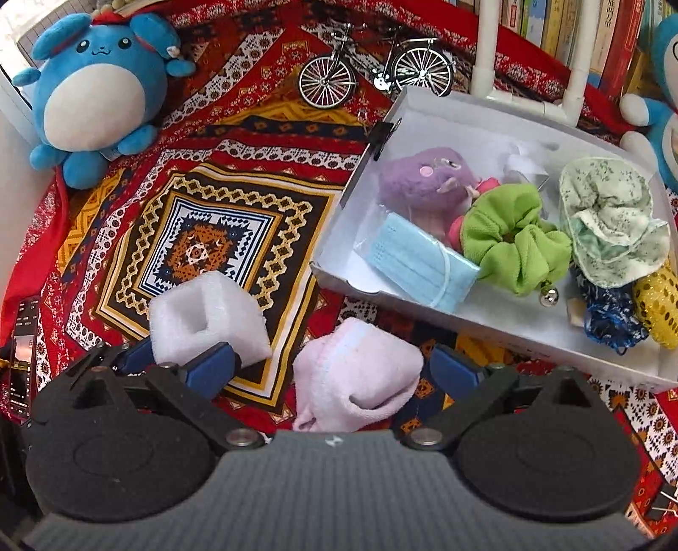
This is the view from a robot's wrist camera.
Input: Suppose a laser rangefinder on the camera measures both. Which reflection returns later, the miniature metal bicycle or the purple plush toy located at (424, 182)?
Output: The miniature metal bicycle
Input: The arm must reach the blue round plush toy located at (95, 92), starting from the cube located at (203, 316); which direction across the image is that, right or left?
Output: Left
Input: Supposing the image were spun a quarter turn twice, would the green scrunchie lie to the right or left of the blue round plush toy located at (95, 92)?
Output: Left
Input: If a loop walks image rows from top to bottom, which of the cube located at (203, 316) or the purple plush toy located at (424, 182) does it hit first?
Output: The purple plush toy
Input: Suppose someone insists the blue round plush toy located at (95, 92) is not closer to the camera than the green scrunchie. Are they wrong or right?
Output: Right
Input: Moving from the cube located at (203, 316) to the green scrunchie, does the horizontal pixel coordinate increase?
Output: Yes
